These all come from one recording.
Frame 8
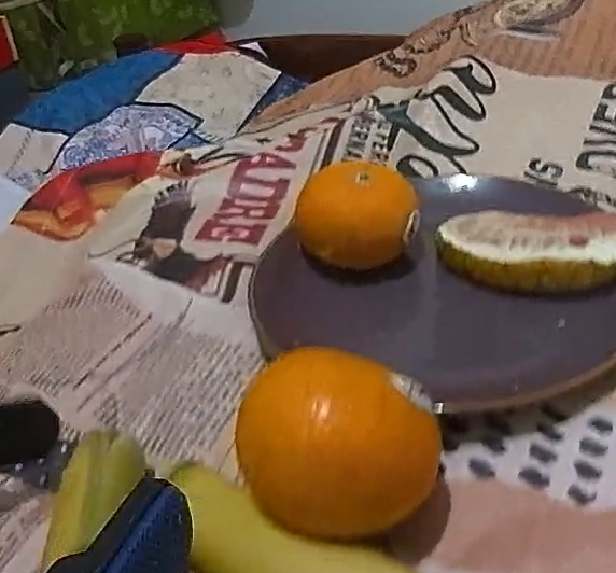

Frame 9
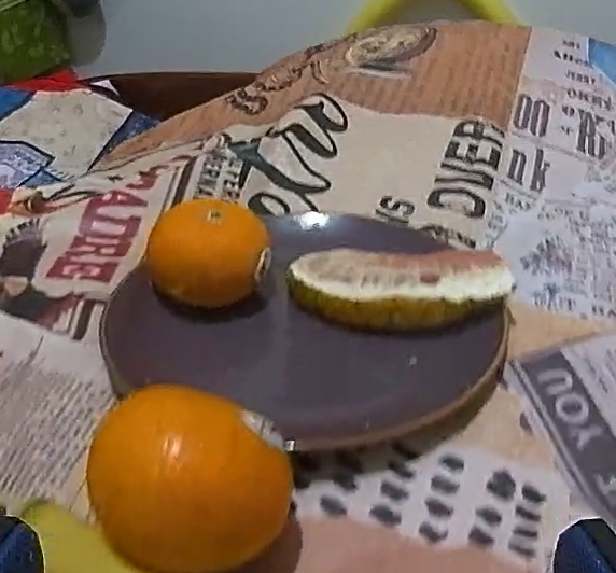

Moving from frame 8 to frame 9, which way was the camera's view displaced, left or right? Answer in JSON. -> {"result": "right"}
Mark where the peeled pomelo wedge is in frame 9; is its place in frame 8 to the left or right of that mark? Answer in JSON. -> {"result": "right"}
